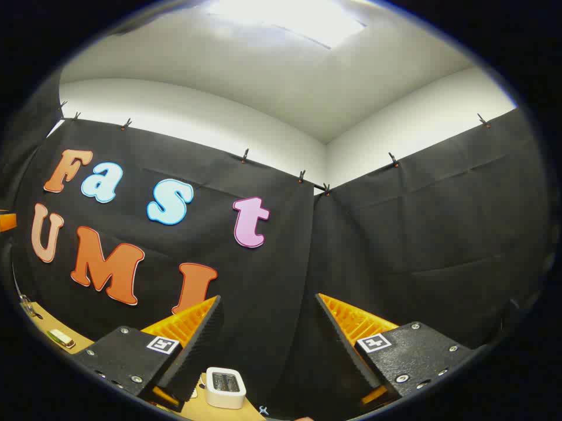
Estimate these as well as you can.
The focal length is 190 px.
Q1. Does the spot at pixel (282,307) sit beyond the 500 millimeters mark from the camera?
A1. Yes.

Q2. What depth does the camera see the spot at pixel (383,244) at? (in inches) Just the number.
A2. 22.2

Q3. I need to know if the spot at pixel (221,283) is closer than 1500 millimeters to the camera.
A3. Yes.

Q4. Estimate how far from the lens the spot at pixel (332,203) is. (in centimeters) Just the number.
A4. 89.4

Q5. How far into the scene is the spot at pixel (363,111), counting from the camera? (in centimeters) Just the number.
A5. 163.5

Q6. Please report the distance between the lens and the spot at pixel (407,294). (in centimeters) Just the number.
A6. 40.4

